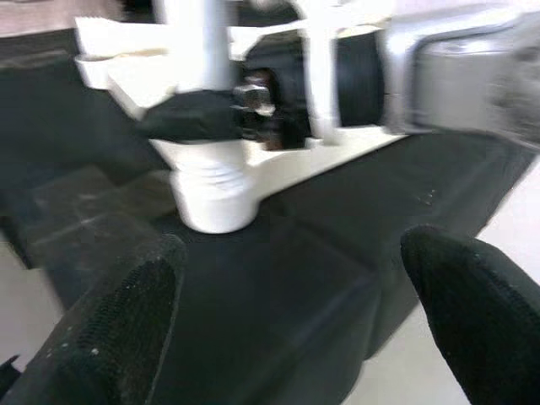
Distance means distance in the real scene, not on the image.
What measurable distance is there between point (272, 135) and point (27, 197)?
0.750 ft

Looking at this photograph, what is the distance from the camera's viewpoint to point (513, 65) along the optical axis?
0.430 feet

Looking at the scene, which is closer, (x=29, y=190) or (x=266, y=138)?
(x=266, y=138)

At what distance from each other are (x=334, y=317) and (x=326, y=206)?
0.329ft

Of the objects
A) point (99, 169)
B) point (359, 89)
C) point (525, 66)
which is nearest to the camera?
point (525, 66)

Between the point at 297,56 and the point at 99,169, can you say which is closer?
the point at 297,56

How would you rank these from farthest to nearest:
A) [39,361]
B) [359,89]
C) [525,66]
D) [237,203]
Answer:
[237,203]
[359,89]
[525,66]
[39,361]

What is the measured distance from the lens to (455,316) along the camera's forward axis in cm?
7.7

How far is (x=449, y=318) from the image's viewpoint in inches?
3.08

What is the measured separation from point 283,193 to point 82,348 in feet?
0.799

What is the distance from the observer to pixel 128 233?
0.842 feet

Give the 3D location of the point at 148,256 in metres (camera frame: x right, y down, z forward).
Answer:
(-0.029, 0.012, 0.081)

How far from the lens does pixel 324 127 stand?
0.575ft

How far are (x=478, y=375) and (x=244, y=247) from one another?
0.186 m

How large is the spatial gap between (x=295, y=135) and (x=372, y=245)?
0.112 metres

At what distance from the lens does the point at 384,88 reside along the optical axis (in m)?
0.161

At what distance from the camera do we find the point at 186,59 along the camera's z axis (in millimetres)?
190

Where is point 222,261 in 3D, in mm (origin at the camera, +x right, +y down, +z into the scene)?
(-34, 40, 235)

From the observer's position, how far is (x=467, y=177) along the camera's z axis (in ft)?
1.136

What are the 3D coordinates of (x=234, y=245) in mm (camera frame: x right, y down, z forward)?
(-26, 30, 247)

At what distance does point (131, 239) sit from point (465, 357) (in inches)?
9.06

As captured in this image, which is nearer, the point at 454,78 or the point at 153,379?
the point at 153,379

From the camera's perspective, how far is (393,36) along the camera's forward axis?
0.490 feet
